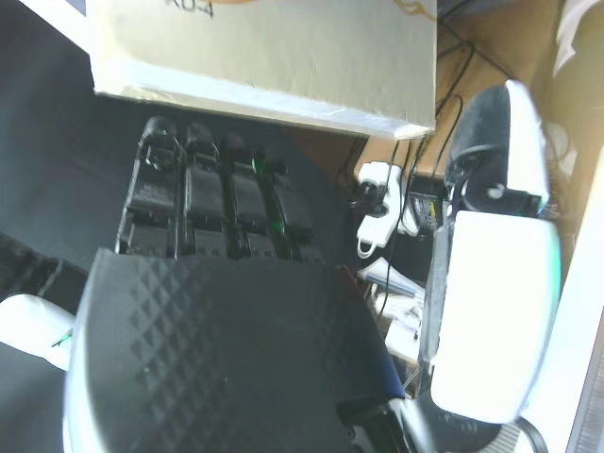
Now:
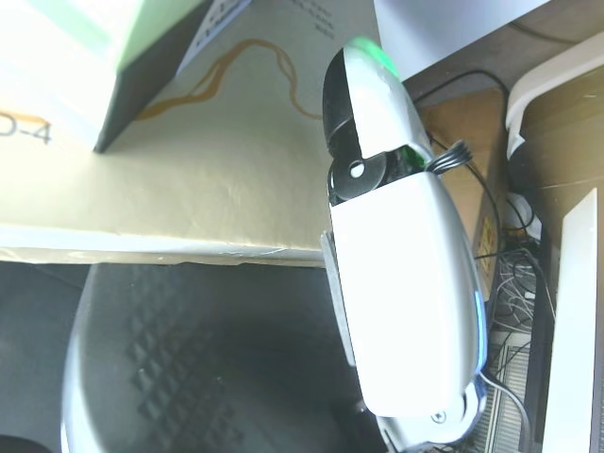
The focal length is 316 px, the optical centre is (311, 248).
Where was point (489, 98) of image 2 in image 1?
[541, 7]
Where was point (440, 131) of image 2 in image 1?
[483, 42]
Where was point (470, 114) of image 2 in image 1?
[518, 23]
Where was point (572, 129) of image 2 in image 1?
out of view
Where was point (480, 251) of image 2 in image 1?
hidden
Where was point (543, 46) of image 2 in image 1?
out of view
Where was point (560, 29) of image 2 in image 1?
out of view
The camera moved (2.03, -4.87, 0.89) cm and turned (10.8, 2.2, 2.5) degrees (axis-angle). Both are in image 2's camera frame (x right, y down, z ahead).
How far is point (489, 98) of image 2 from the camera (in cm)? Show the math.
In image 1: (541, 7)
Lens distortion: too large to triangulate
Depth by eye ≈ 69.6 cm
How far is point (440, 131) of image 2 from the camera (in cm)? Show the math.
In image 1: (483, 42)
Lens distortion: too large to triangulate
Depth by eye ≈ 72.8 cm
